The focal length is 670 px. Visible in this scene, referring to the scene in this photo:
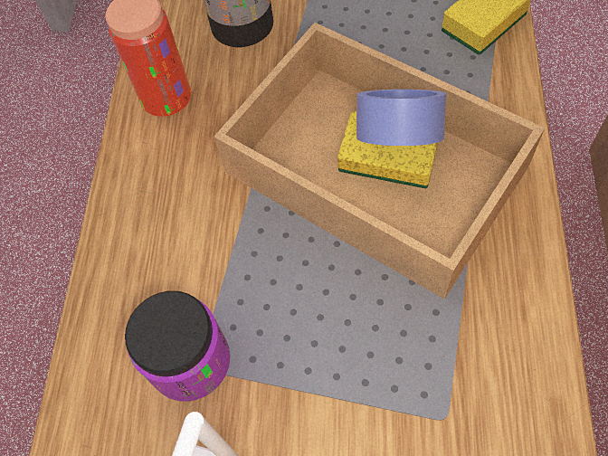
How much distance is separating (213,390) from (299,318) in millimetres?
117

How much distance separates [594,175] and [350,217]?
115.7cm

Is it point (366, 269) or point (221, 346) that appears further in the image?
point (366, 269)

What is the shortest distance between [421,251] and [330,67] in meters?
0.308

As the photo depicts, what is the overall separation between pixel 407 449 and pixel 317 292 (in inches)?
7.33

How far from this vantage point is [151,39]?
745 millimetres

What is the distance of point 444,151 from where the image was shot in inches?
31.61

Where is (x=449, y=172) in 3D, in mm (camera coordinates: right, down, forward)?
(171, -65, 789)

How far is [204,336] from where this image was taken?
613 millimetres

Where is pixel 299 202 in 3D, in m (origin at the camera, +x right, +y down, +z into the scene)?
(-0.006, -0.029, 0.748)

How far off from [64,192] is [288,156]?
1095 millimetres

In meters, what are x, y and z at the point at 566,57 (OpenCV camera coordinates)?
(0.713, -0.463, 1.826)

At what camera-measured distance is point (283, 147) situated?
0.822 metres

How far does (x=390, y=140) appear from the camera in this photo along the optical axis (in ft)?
2.279

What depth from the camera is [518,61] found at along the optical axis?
86.6 cm

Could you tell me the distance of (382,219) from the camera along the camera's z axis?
76.6 cm

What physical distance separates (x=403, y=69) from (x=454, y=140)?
108 mm

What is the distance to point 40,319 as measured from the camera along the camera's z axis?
1.567 m

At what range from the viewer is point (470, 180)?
78.2 centimetres
